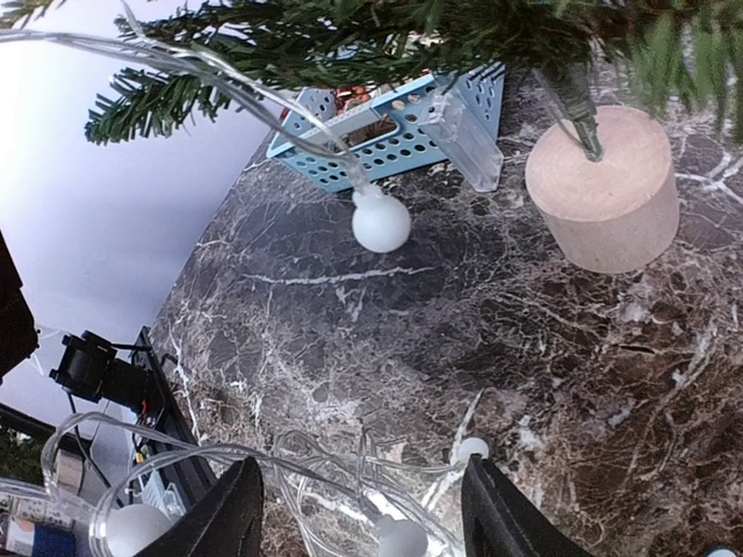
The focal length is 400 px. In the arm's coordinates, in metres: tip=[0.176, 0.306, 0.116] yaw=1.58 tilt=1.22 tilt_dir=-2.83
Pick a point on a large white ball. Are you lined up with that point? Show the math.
Large white ball: at (380, 223)
Spot straight below the gripper: (508, 499)
Gap right in the picture ≈ 0.027 m (measured parallel to the ground, though from here the point appears left of the landing spot)
Gap up in the picture ≈ 0.055 m
Picture right, in the arm's axes = (cos(yaw), sin(yaw)) = (cos(1.58), sin(1.58)) = (-0.009, 1.000)
Picture up, in the arm's axes = (-sin(yaw), cos(yaw)) = (-1.000, -0.009)
Move = gap right × picture right + gap up × picture up = 0.027 × (-0.009, 1.000) + 0.055 × (-1.000, -0.009) = (-0.055, 0.027) m
Target = tip + move = (0.176, 0.306) + (-0.055, 0.027) = (0.121, 0.333) m
Length of the move = √((-0.055)² + 0.027²) = 0.061 m
Lined up (within 0.02 m)? 0.061 ≥ 0.02, so no
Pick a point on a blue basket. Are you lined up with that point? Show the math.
Blue basket: at (403, 150)
Spot straight below the gripper: (508, 499)
Gap right in the picture ≈ -0.022 m
Gap up in the picture ≈ 0.260 m
Picture right, in the arm's axes = (cos(yaw), sin(yaw)) = (cos(1.58), sin(1.58)) = (-0.009, 1.000)
Picture up, in the arm's axes = (-sin(yaw), cos(yaw)) = (-1.000, -0.009)
Move = gap right × picture right + gap up × picture up = -0.022 × (-0.009, 1.000) + 0.260 × (-1.000, -0.009) = (-0.260, -0.024) m
Target = tip + move = (0.176, 0.306) + (-0.260, -0.024) = (-0.084, 0.282) m
Length of the move = √((-0.260)² + (-0.024)²) = 0.261 m
Lined up (within 0.02 m)? 0.261 ≥ 0.02, so no
